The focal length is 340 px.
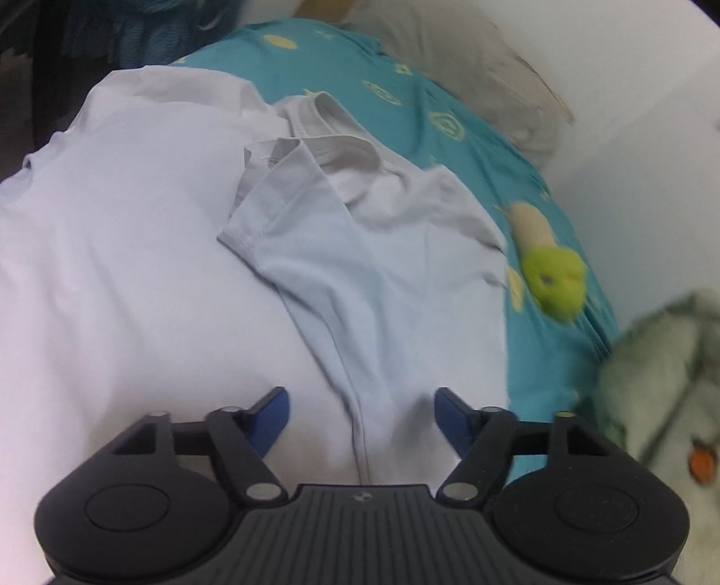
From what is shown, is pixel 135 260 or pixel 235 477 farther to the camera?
pixel 135 260

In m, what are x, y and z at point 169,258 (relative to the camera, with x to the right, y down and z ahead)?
(-0.100, -0.028, 0.150)

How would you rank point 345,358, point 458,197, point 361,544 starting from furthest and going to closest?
1. point 458,197
2. point 345,358
3. point 361,544

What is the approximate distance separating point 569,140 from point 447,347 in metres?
1.257

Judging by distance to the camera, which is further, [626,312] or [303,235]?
[626,312]

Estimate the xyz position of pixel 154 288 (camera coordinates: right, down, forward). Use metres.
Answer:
(-0.101, -0.012, 0.140)

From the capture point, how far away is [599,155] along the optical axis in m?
1.000

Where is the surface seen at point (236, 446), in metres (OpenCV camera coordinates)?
(-0.033, 0.034, 0.077)

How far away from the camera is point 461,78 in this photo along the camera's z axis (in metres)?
0.693

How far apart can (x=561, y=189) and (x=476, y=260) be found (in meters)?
1.234

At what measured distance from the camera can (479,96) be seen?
0.716 meters

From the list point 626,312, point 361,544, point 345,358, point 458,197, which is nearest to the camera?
point 361,544

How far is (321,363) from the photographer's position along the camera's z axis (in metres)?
0.175

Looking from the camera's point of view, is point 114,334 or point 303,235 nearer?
point 114,334

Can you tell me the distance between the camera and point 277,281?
0.569 ft

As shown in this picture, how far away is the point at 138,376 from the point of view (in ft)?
0.398

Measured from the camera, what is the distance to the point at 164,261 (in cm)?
14.8

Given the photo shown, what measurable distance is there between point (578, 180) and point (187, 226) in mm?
1423

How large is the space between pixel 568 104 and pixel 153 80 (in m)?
1.229

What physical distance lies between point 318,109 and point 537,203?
1.928 feet

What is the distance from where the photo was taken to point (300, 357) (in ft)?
0.559

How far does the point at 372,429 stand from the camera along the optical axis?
0.168 m

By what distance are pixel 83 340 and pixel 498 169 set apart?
0.678 m
